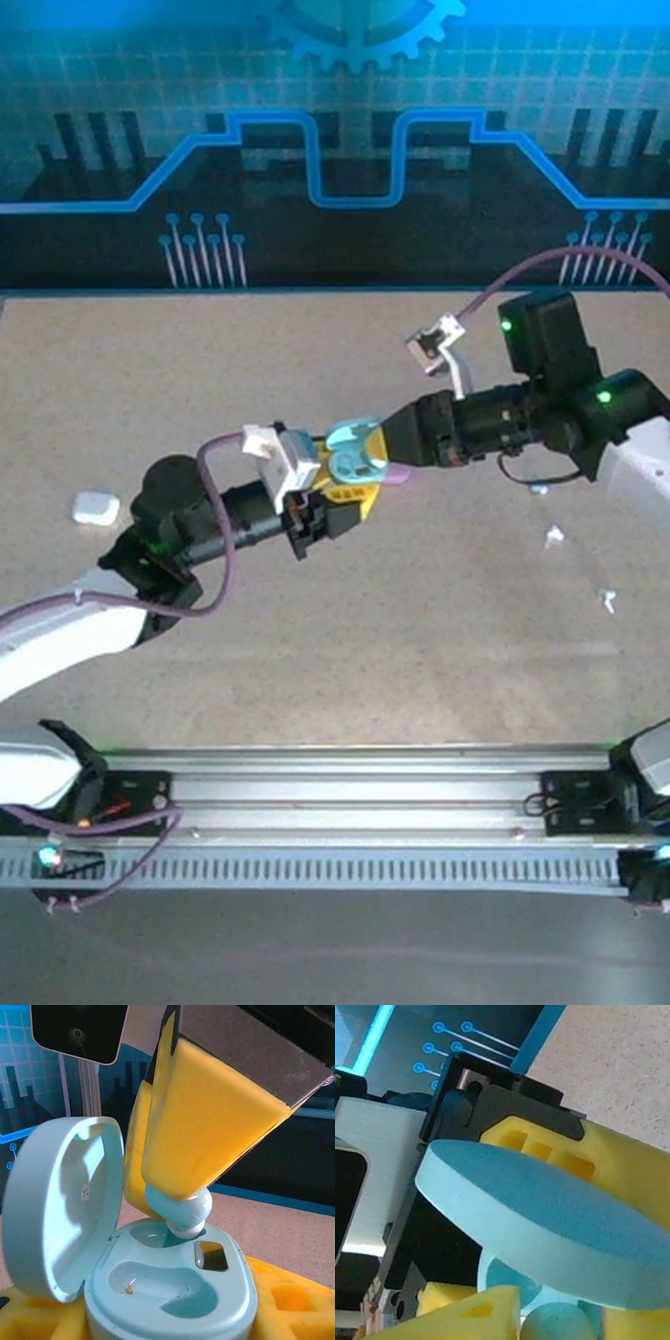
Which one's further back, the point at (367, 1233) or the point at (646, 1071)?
The point at (646, 1071).
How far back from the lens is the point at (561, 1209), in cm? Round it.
About 8 cm.
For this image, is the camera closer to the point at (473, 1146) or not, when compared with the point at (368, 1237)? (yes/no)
Yes.
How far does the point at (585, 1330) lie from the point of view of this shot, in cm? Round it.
About 9 cm.
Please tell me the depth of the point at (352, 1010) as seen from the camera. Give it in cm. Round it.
About 67 cm.
